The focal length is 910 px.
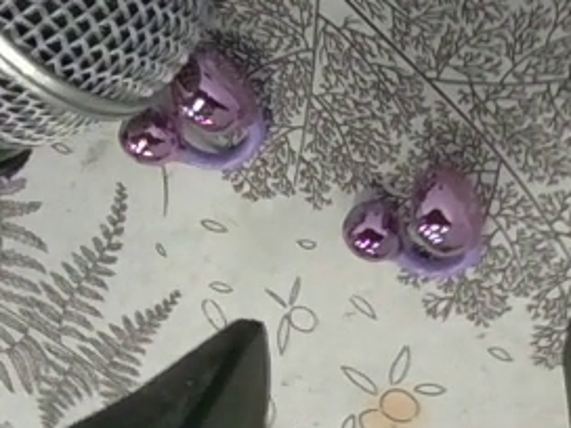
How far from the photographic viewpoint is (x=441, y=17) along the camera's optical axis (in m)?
0.176

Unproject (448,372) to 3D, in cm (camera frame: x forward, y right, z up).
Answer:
(20.8, 3.8, -3.7)

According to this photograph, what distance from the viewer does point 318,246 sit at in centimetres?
20.3

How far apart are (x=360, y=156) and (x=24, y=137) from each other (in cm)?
6.6

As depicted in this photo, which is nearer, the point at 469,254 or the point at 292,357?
the point at 469,254

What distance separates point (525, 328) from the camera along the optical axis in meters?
0.198

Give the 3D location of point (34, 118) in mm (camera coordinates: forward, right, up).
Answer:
(159, -41, 16)

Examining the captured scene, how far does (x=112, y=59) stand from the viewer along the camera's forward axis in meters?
0.152

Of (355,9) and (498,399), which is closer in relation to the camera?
(355,9)

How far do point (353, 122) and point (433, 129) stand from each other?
0.017 metres

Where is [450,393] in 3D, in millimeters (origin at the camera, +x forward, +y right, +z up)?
(210, 39, -42)

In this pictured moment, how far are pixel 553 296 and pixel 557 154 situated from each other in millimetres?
33

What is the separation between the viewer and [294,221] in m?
0.202

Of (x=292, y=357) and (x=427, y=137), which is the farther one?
(x=292, y=357)

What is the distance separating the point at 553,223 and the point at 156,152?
0.275 feet

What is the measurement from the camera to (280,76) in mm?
190

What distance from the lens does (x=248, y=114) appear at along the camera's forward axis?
18.7cm

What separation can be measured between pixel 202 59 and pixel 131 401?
0.089 m

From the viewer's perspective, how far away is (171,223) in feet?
0.691

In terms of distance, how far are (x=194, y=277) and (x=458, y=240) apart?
0.067 metres

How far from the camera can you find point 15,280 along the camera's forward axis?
8.97 inches
